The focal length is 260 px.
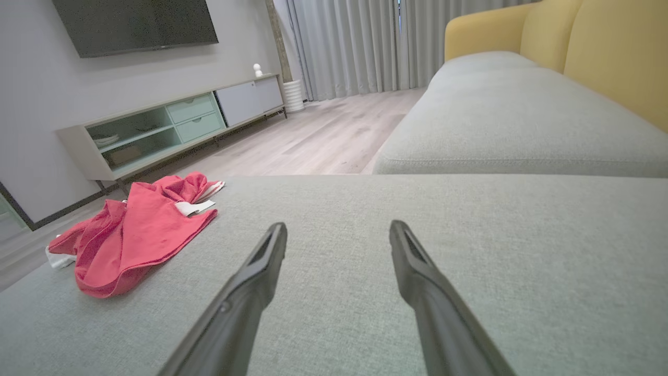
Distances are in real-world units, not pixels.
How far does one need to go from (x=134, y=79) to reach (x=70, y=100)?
46.7cm

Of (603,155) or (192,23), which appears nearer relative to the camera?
(603,155)

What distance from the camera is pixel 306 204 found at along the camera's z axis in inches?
14.00

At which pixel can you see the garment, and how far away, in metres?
(135,229), 0.329 metres

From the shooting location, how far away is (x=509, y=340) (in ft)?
0.534

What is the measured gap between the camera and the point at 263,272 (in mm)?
88

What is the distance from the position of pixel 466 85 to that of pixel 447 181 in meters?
0.803

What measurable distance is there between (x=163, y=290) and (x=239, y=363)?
25.2 centimetres

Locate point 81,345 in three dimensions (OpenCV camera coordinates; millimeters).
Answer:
(-239, 129, 231)

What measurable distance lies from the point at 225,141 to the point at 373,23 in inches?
89.37

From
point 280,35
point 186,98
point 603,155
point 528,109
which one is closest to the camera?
point 603,155

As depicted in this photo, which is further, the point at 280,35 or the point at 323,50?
the point at 323,50

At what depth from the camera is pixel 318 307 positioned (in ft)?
0.695

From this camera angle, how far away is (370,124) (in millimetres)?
2131

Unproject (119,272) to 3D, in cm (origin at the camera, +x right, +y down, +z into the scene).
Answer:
(-24.2, 7.2, 28.3)

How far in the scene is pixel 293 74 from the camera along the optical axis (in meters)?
3.502

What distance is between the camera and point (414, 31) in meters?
2.950

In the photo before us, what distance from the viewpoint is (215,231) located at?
341 millimetres
